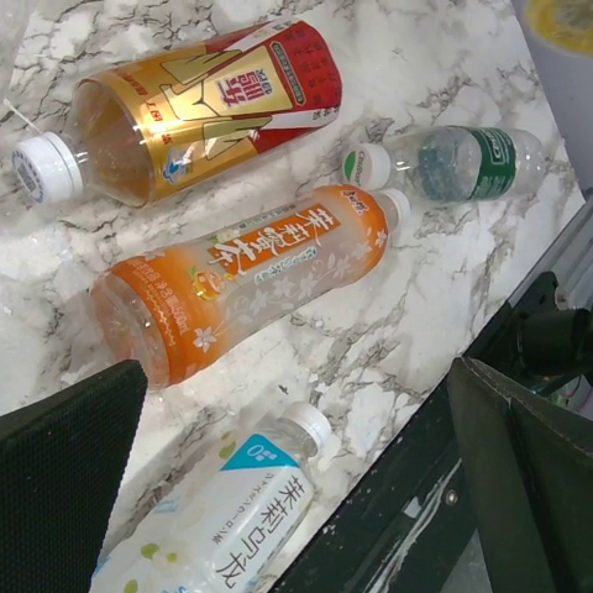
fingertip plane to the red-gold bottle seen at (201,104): 15.8 cm
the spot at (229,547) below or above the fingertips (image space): below
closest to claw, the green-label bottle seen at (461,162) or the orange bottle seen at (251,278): the orange bottle
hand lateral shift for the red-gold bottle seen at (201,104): left: 4.9 cm
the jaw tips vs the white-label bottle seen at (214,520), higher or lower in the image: higher
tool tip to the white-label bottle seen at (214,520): 13.6 cm
